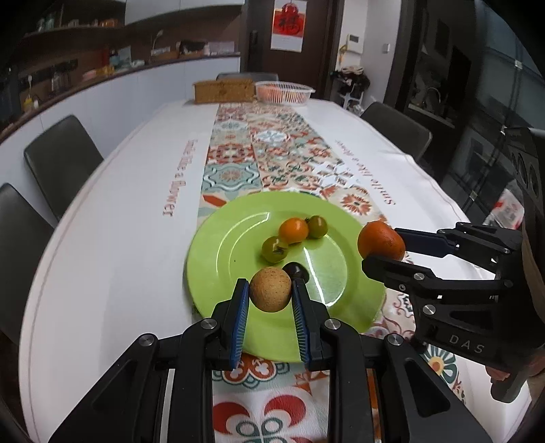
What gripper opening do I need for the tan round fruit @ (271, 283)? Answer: Approximately 2.3 cm.
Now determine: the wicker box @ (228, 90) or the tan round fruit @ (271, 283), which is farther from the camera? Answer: The wicker box.
